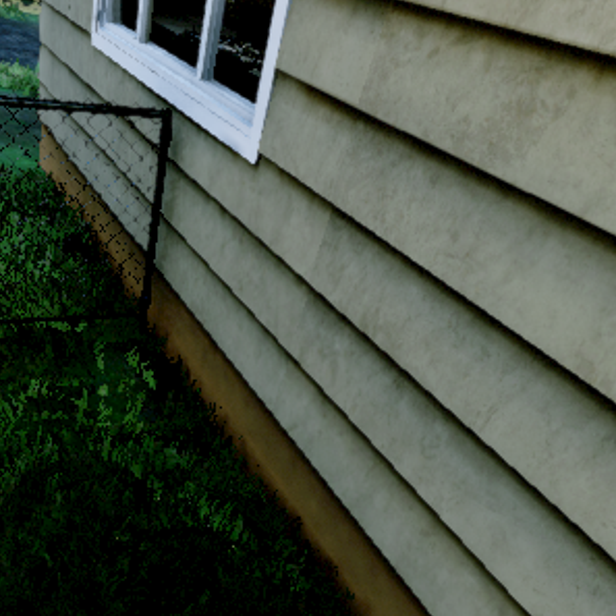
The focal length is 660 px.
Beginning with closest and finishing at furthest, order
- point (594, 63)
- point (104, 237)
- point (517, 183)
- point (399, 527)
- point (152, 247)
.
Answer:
1. point (594, 63)
2. point (517, 183)
3. point (399, 527)
4. point (152, 247)
5. point (104, 237)

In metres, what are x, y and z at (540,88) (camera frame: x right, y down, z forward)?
(0.43, -0.40, 1.47)

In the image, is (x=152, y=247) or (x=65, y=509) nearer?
(x=65, y=509)

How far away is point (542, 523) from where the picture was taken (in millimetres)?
1429

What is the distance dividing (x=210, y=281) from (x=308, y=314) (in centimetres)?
71

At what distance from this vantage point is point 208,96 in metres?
2.70

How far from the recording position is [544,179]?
1441 mm

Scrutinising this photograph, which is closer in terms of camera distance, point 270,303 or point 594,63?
point 594,63

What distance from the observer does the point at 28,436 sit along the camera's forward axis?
2409mm

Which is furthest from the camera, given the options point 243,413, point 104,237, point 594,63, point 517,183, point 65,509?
point 104,237

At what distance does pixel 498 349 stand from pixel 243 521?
3.45 ft

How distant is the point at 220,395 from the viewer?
2713 millimetres

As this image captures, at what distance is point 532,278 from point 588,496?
1.47ft

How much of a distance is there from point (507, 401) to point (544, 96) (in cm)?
60

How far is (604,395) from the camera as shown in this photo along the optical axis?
4.38 feet

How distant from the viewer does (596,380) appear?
1331mm

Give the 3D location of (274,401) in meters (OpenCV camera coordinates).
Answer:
(-0.13, 0.34, 2.30)

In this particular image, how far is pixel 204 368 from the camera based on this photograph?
2.84m

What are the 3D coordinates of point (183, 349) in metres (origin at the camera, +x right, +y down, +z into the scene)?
(-0.58, 0.21, 3.02)

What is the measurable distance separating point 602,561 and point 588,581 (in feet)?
0.19

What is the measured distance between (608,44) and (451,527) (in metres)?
1.03

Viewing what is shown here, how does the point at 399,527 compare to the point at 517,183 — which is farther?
the point at 399,527

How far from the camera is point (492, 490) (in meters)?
1.53
